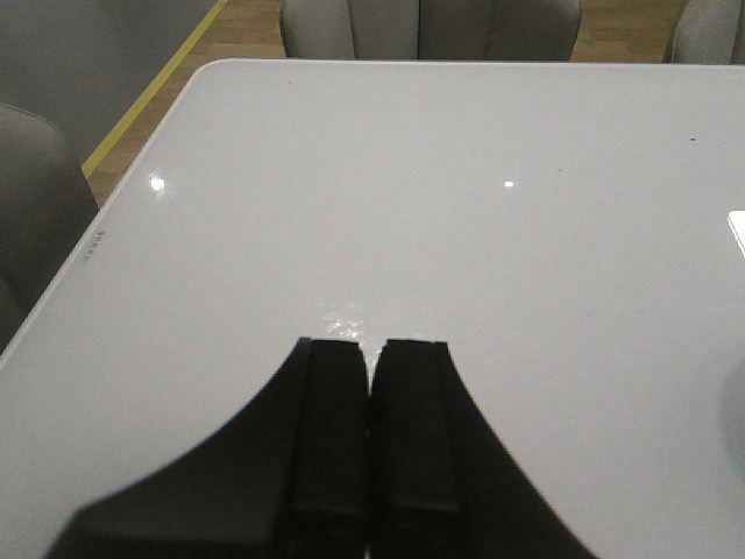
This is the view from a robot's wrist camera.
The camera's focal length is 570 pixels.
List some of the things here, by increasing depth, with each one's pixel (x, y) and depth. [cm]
- gray chair: [47, 203]; 68.7 cm
- gray chair: [330, 29]; 95.0 cm

